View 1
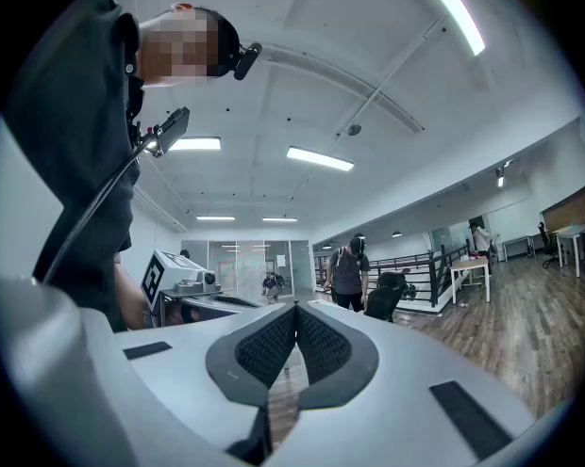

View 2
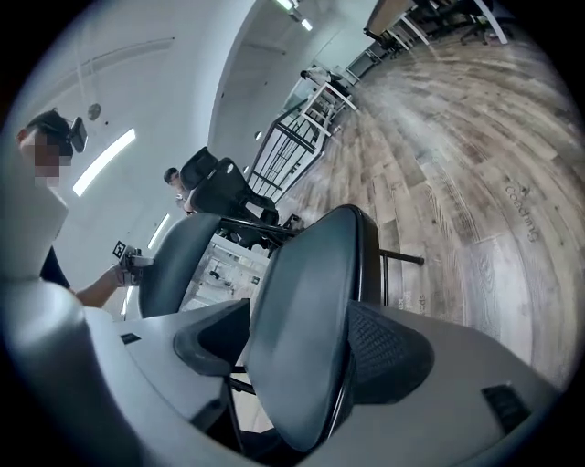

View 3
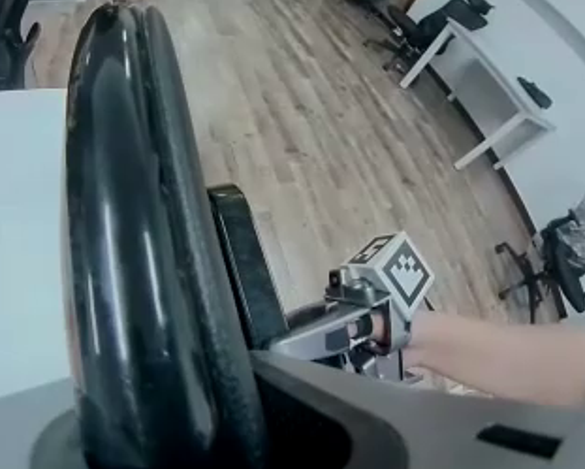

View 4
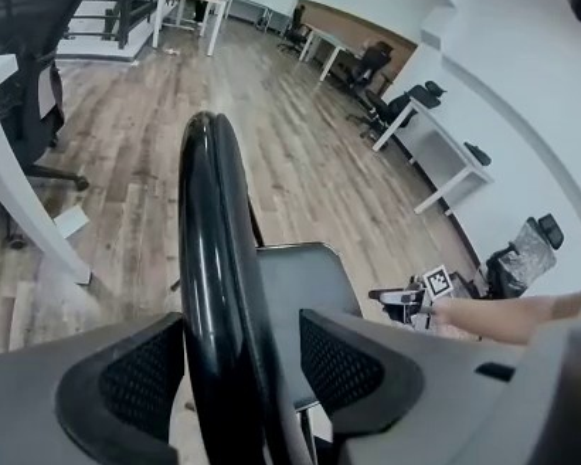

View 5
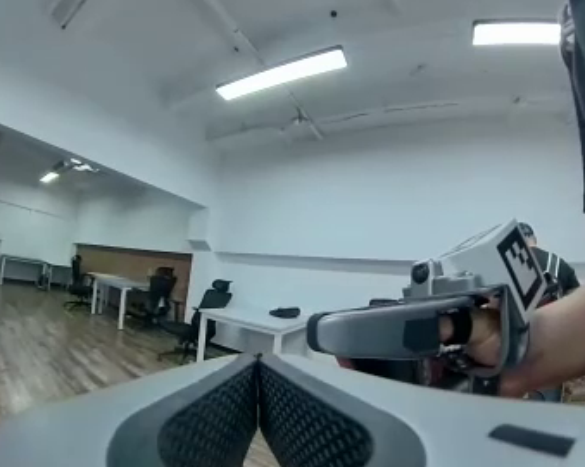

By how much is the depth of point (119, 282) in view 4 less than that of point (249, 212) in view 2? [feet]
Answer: 1.5 ft
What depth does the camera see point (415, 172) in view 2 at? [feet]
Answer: 1.8 ft
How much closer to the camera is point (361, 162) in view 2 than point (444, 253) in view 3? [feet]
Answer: 2.5 ft
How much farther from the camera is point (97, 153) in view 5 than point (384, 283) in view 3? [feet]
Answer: 6.3 ft
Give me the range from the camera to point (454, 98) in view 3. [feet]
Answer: 10.1 ft
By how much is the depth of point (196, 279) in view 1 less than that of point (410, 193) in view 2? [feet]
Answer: 1.1 ft
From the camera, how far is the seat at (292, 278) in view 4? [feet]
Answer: 1.8 ft
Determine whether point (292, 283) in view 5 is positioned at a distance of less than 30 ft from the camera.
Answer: yes
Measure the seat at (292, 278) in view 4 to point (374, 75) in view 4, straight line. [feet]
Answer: 14.0 ft
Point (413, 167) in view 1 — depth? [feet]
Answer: 7.2 ft
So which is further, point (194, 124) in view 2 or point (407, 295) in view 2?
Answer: point (194, 124) in view 2
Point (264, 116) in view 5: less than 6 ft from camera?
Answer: no
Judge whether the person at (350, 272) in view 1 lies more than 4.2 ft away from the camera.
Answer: yes
